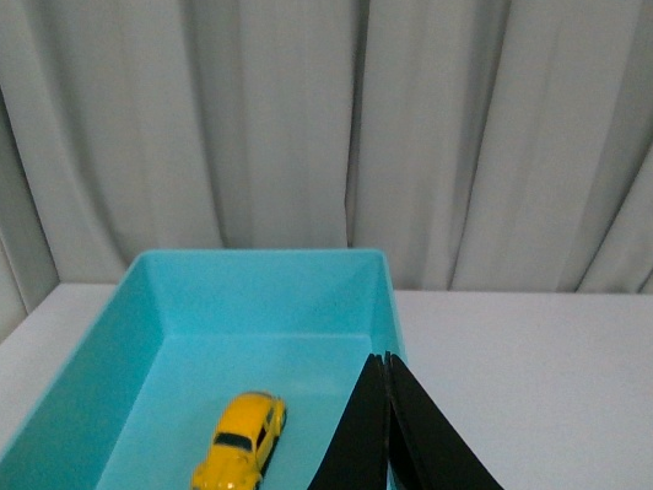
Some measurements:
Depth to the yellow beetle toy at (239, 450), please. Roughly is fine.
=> 34 centimetres
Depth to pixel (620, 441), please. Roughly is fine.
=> 40 centimetres
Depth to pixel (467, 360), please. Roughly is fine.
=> 48 centimetres
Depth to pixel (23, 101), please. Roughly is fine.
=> 48 centimetres
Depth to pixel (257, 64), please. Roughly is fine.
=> 45 centimetres
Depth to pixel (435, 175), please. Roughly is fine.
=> 51 centimetres
